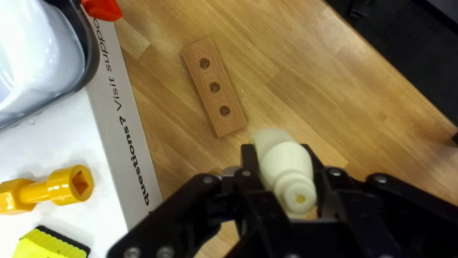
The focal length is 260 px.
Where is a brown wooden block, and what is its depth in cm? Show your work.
Position in the image: (201, 55)
Opposite edges: (195, 42), (233, 131)
Size in pixels = sqrt((233 - 195)**2 + (131 - 42)**2) = 97 px
Real size ~ 11.4 cm
Distance = focal length * real size / size in pixels = 260 * 11.4 / 97 = 30.6 cm
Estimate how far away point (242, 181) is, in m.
0.120
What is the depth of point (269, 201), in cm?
9.8
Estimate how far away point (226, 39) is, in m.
0.315
